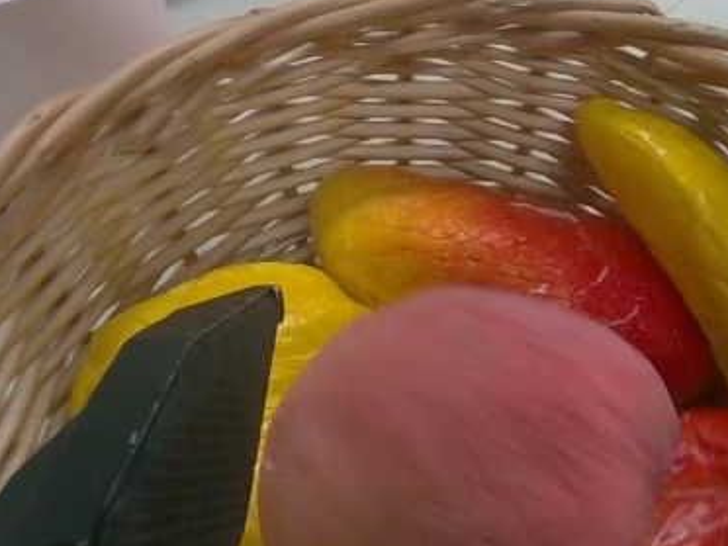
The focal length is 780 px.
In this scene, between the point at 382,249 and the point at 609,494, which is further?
the point at 382,249

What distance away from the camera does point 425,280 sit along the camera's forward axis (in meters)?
0.196

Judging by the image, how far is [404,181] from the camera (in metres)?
0.217

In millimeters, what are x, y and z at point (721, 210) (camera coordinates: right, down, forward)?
(85, -15, 175)

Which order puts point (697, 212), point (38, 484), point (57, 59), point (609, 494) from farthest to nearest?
point (57, 59) > point (697, 212) > point (609, 494) > point (38, 484)

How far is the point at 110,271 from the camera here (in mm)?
201

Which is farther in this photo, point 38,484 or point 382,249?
point 382,249

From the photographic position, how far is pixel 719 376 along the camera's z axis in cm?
18.6

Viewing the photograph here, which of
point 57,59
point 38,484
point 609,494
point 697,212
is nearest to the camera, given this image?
point 38,484

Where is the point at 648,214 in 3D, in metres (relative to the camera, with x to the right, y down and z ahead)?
(0.072, -0.015, 0.188)

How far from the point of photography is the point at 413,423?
0.357ft

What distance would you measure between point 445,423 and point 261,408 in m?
0.026

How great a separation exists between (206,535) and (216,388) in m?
0.014

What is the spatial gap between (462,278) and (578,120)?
0.183ft

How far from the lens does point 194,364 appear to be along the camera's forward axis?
0.253 feet

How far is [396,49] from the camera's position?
0.205 meters

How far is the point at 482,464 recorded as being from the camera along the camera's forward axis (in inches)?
4.12

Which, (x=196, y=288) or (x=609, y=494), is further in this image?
(x=196, y=288)

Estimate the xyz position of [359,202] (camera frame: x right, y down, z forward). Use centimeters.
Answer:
(-0.1, -1.9, 21.1)

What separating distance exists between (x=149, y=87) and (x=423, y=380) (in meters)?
0.110

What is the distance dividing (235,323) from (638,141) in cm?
13.5

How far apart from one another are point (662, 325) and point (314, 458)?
107 millimetres

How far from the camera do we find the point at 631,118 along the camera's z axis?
0.194 metres
